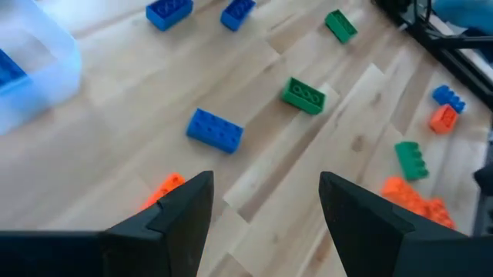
[request] Say whether the blue block at (212, 130) is less than 50 centimetres from the pincer tips. Reply YES or NO.
[reply] YES
[request] does the green block at (300, 95) fall within 63 centimetres of gripper tips
Reply YES or NO.
[reply] YES
[request] Measured only along the gripper's pointing direction, how far away from the fingertips is the blue brick at (175, 11)? Roughly is fine. Say it as you would aloud.
[reply] thirty centimetres
[request] What left-right shift would put the TCP in line with the blue brick at (175, 11)? Roughly is fine. Say it as you would aloud.
[reply] twelve centimetres to the left
